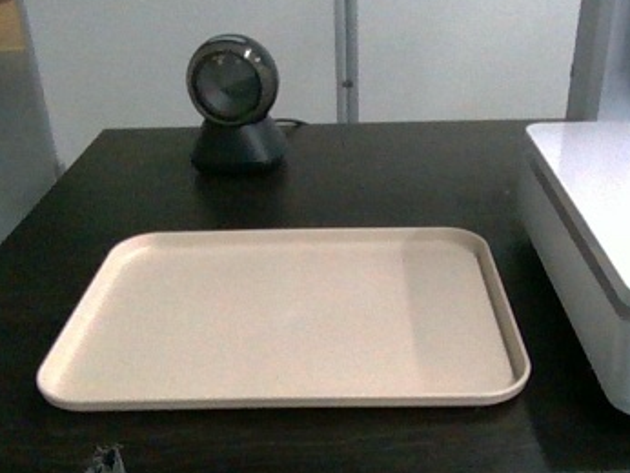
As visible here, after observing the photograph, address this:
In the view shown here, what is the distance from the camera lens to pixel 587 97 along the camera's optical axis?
0.691 m

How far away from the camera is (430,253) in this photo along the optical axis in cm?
58.3

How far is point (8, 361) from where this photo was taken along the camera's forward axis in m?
0.486

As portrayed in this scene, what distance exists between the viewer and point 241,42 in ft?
2.408

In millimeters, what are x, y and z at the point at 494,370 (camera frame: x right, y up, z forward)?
(112, -84, 444)

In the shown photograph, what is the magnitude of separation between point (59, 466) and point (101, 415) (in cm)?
4.3

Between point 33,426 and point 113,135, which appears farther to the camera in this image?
point 113,135

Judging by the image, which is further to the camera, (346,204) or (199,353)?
(346,204)

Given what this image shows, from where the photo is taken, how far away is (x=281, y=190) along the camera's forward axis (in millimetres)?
719

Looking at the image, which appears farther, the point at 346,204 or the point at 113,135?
the point at 113,135

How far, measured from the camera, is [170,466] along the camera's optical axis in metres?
0.391

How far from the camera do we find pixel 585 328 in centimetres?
42.7

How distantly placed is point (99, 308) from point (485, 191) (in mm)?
367

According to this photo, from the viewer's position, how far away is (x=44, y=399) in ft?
1.468

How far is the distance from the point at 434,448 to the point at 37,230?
434mm

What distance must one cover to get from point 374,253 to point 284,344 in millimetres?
139

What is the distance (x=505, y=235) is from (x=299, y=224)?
17.8 centimetres

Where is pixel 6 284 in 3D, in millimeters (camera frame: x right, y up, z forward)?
(-241, -39, 583)

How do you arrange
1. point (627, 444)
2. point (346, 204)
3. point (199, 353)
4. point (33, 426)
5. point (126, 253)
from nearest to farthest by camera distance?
1. point (627, 444)
2. point (33, 426)
3. point (199, 353)
4. point (126, 253)
5. point (346, 204)

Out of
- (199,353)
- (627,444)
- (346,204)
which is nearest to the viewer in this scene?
(627,444)

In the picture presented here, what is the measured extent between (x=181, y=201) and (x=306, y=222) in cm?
13.3

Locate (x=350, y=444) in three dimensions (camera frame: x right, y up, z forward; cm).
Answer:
(2.0, -11.6, 39.7)

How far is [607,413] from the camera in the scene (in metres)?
0.403
